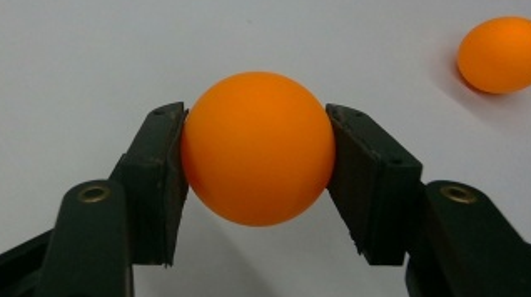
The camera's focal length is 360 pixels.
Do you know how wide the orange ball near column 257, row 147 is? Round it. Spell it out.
three centimetres
